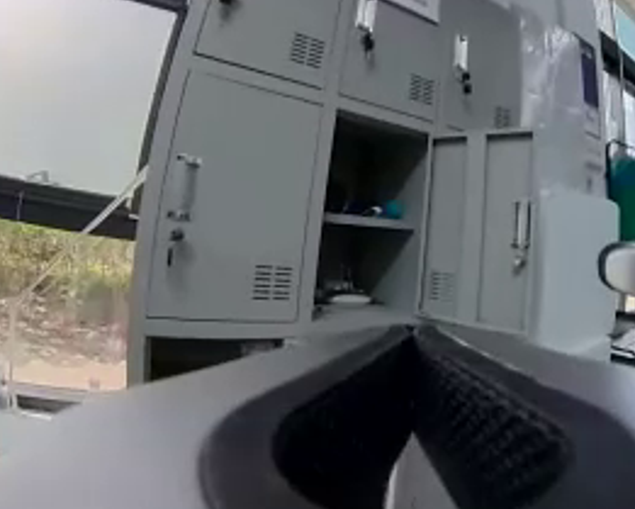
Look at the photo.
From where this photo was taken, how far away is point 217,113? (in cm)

62.2 cm.

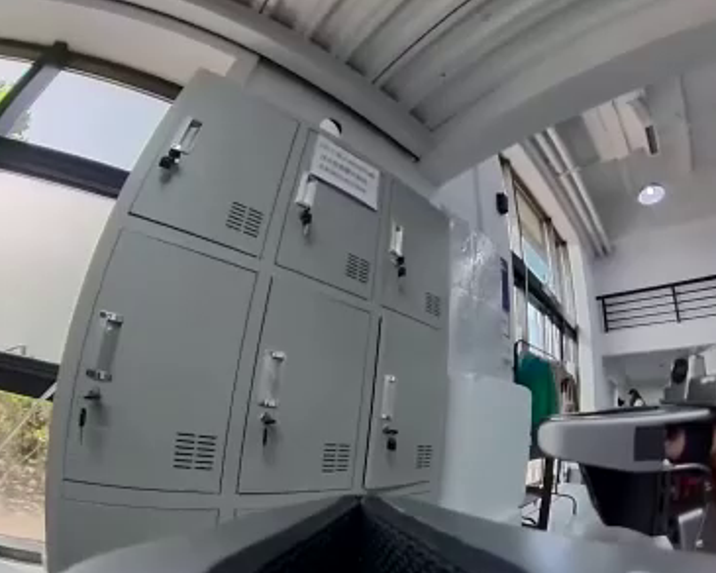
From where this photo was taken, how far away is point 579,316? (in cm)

501.0 cm.

